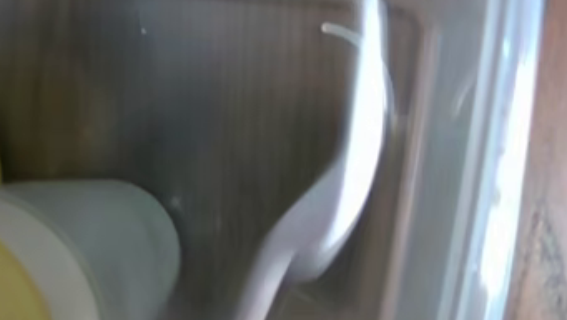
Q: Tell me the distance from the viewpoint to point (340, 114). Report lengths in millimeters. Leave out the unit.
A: 200
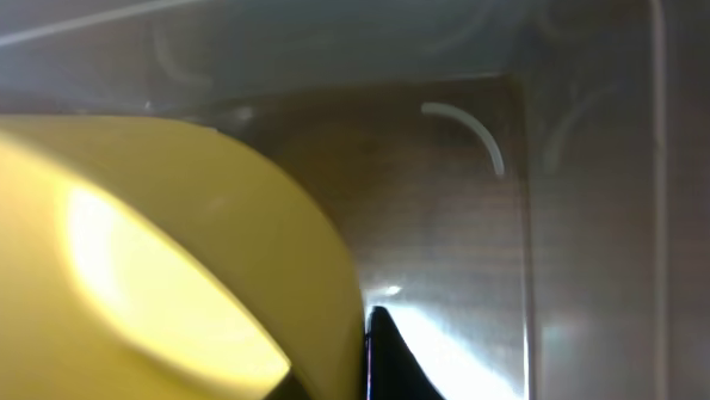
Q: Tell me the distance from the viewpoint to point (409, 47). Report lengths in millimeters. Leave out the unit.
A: 149
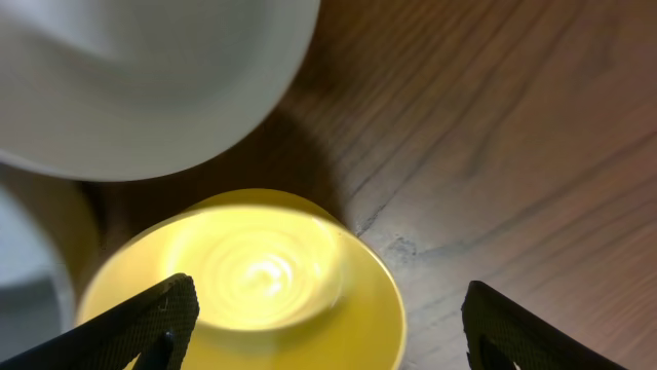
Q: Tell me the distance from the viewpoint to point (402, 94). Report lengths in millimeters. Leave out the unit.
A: 145
